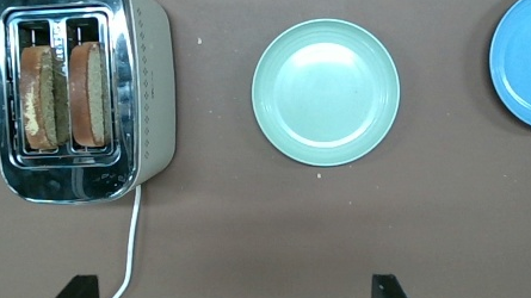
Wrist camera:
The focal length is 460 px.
Scanning the photo from top to bottom, which of the slice at pixel (88, 87) or the toaster at pixel (60, 6) would you reach first?
A) the slice
B) the toaster
B
Treating the picture as a map oriented with south at the top, which is further south: the slice at pixel (88, 87) or the toaster at pixel (60, 6)?
A) the toaster
B) the slice
A
